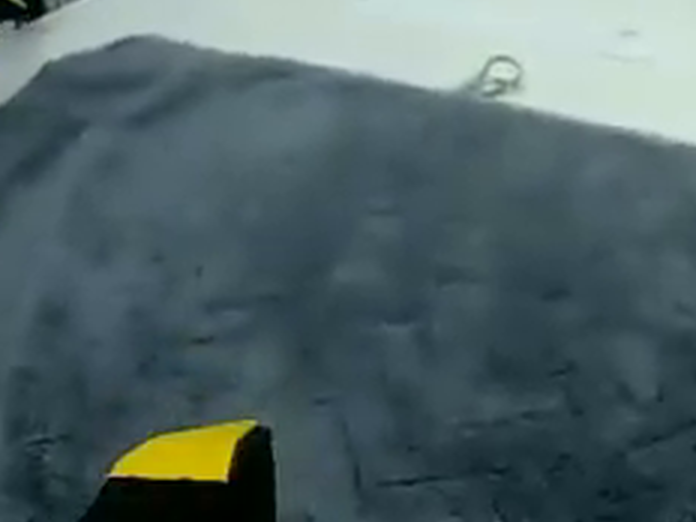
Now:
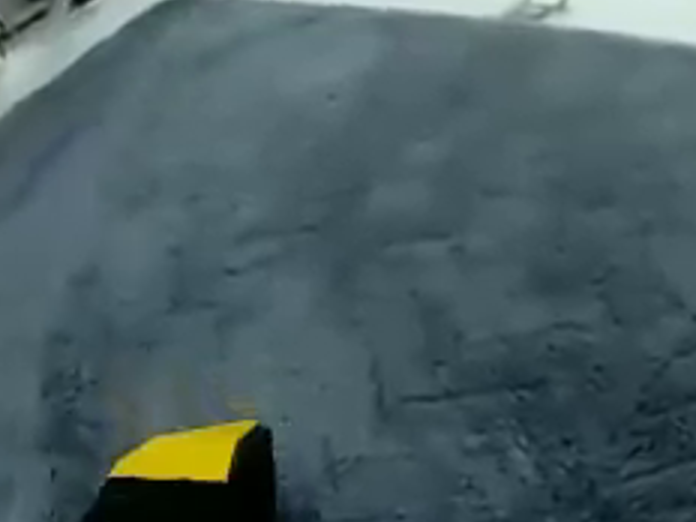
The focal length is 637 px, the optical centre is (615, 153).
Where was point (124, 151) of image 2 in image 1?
[78, 196]
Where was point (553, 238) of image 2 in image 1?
[515, 329]
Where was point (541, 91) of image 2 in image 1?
[498, 175]
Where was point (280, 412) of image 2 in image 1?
hidden
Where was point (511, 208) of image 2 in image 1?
[473, 296]
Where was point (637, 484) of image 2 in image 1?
out of view
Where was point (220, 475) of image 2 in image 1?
on the gripper
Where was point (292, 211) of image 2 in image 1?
[256, 283]
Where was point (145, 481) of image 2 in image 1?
on the gripper
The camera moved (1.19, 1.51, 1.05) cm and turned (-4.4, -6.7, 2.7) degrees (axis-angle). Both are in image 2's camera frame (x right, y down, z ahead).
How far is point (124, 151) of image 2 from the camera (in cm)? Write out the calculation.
Match in image 1: (78, 196)
Lens distortion: too large to triangulate
Estimated depth ≈ 24.8 cm
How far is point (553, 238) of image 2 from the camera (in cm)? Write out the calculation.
Match in image 1: (515, 329)
Lens distortion: small
With the camera's turn undone = (515, 329) rotated by (4.4, 6.7, -2.7) degrees = (598, 278)
Disparity in x = 598 - 553 = 45 px
Pixels from centre = 598 - 615 = -17 px
Depth = (focal length * move right - pixels from centre * move ahead) / disparity = (637 * 1.19 - (-17) * 1.05) / 45 = (758.03 - (-17.85)) / 45 = 775.88 / 45 = 17.2 cm
